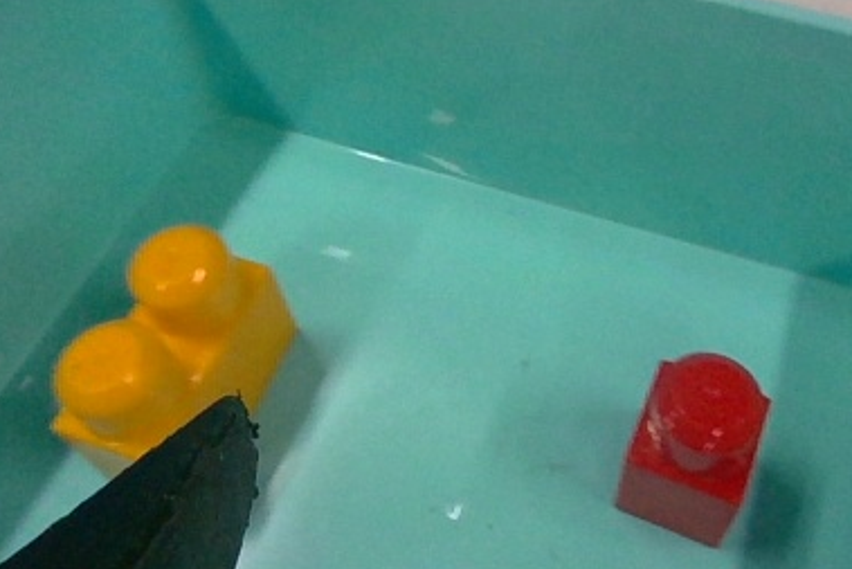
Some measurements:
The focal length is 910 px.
- Turning the picture 90 degrees anticlockwise into portrait, which half would hold the red block at 691,457, the bottom or top?
- top
- If a pan meant to centre the red block at 691,457 went the right way but far too far, which edge of the view would the red block at 691,457 drift toward, left or right?
- left
